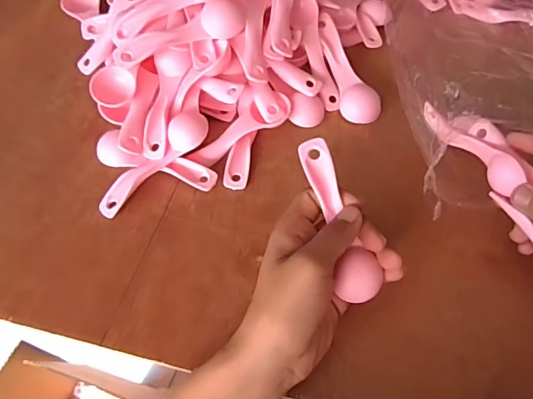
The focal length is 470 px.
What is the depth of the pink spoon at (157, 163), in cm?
37.7
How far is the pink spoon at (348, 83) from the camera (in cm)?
42.7
